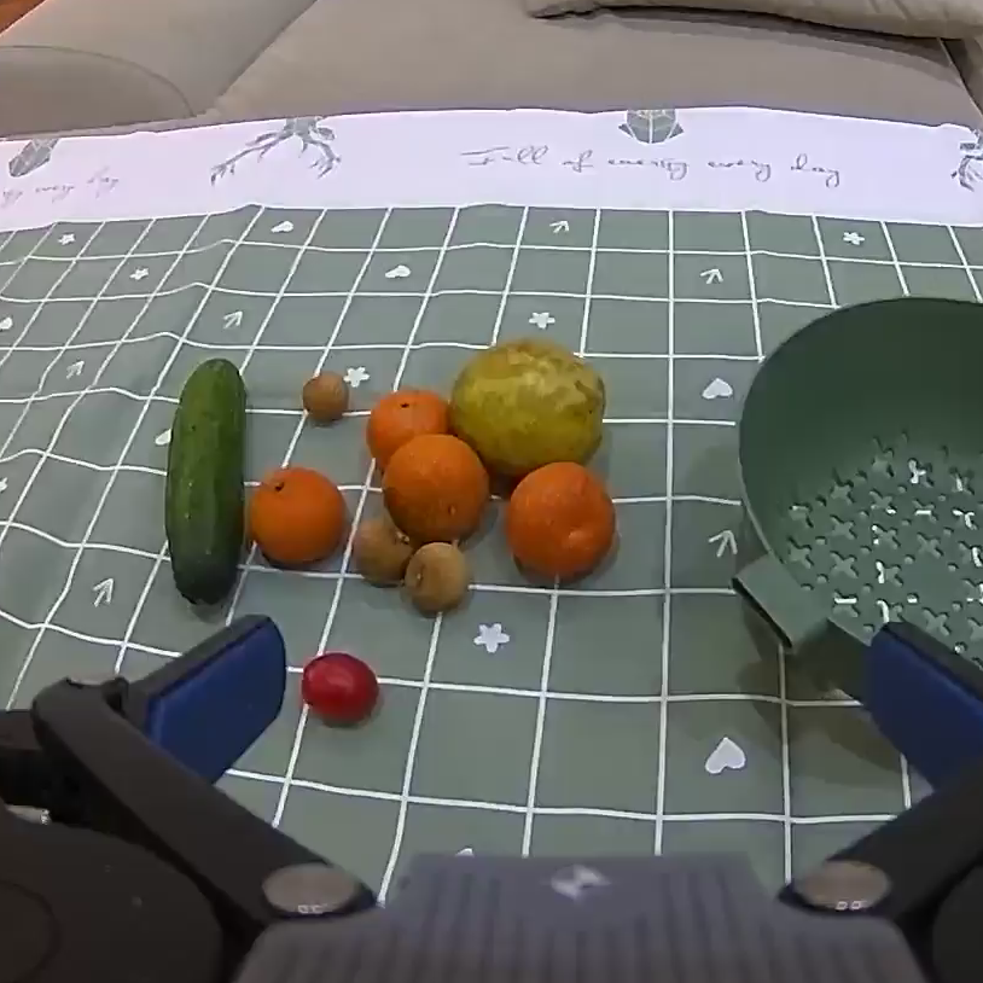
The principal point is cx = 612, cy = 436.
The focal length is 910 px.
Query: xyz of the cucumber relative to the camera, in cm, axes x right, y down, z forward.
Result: (-17.1, 3.0, 38.7)
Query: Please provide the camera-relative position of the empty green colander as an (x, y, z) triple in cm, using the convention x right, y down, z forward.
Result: (18.1, 3.5, 39.8)
